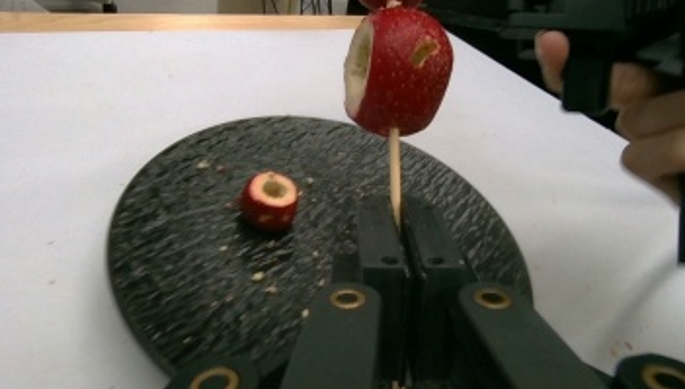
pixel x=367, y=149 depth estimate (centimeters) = 28.8
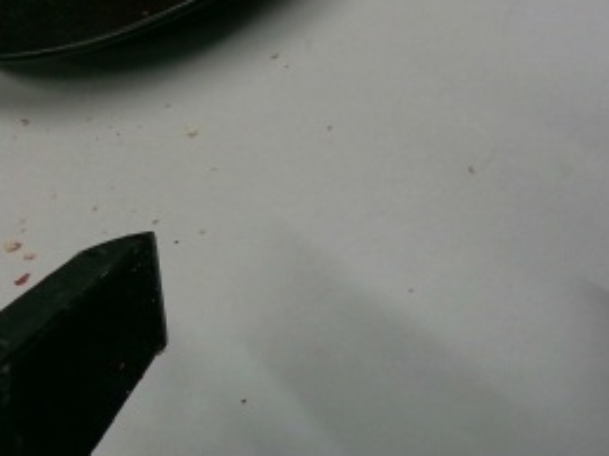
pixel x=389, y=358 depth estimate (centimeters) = 10.9
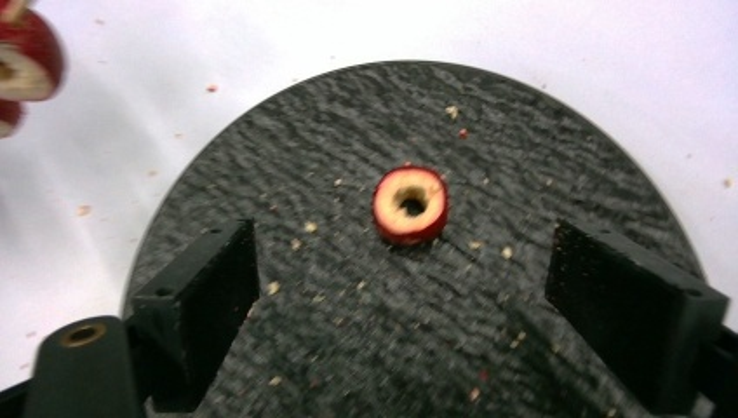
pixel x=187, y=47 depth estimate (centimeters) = 22.2
